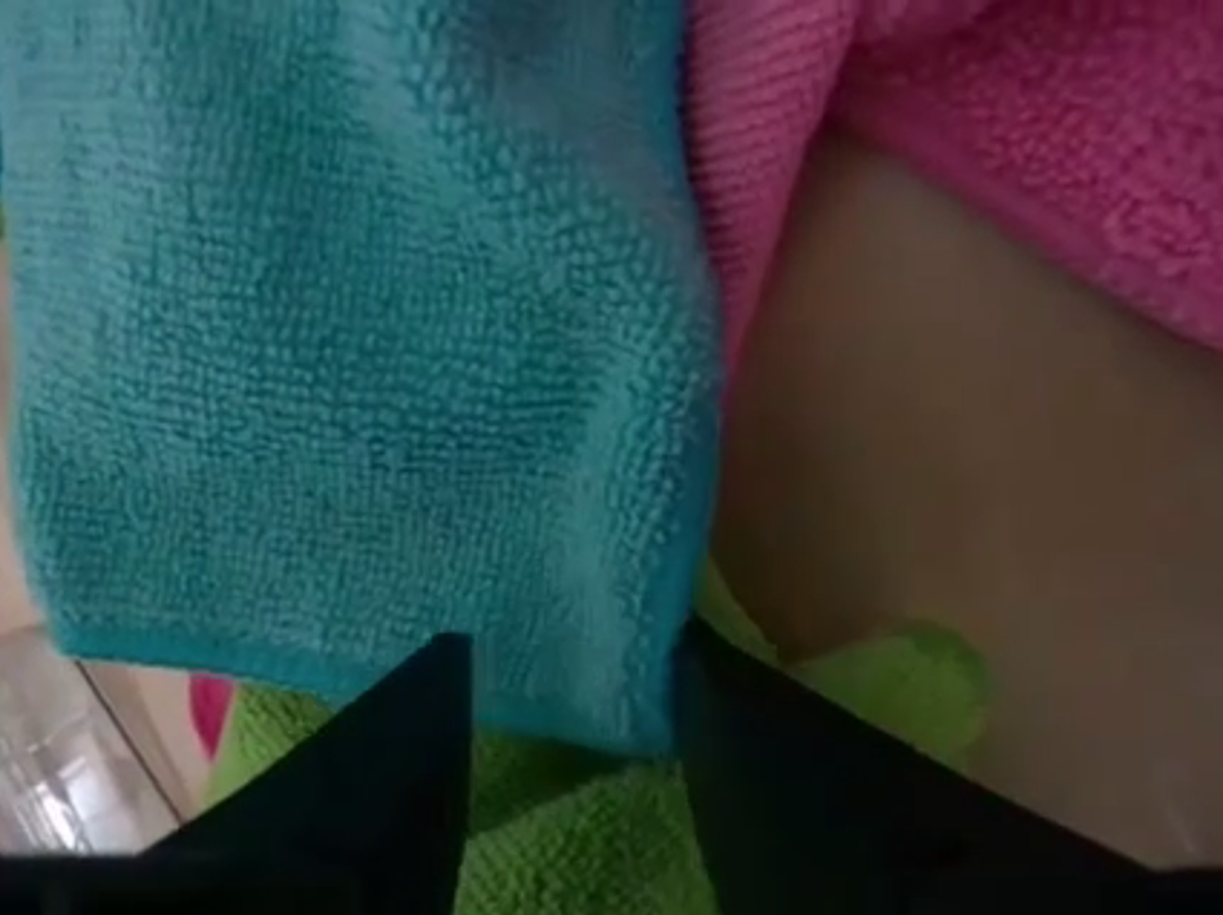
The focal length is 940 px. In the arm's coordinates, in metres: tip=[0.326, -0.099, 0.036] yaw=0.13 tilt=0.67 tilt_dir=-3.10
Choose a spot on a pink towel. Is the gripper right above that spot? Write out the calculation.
Pink towel: pixel (1181, 139)
Where the gripper would land: (601, 685)
Gap right in the image ≈ 0.045 m
Gap up in the image ≈ 0.060 m
Image right, in the arm's axes = (cos(yaw), sin(yaw)) = (cos(0.13), sin(0.13)) = (0.992, 0.130)
Image up, in the arm's axes = (-sin(yaw), cos(yaw)) = (-0.130, 0.992)
Move = gap right × image right + gap up × image up = 0.045 × (0.992, 0.130) + 0.060 × (-0.130, 0.992) = (0.037, 0.065) m
New position = tip + move = (0.326, -0.099) + (0.037, 0.065) = (0.363, -0.034) m
Distance to move = √(0.037² + 0.065²) = 0.075 m
Lined up (within 0.02 m)? 0.075 ≥ 0.02, so no
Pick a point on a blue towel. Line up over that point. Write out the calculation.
Blue towel: pixel (369, 335)
Where the gripper would land: (601, 685)
Gap right in the image ≈ -0.026 m
Gap up in the image ≈ 0.040 m
Image right, in the arm's axes = (cos(yaw), sin(yaw)) = (cos(0.13), sin(0.13)) = (0.992, 0.130)
Image up, in the arm's axes = (-sin(yaw), cos(yaw)) = (-0.130, 0.992)
Move = gap right × image right + gap up × image up = -0.026 × (0.992, 0.130) + 0.040 × (-0.130, 0.992) = (-0.031, 0.036) m
New position = tip + move = (0.326, -0.099) + (-0.031, 0.036) = (0.295, -0.063) m
Distance to move = √((-0.031)² + 0.036²) = 0.048 m
Lined up to begin with (within 0.02 m)? 0.048 ≥ 0.02, so no
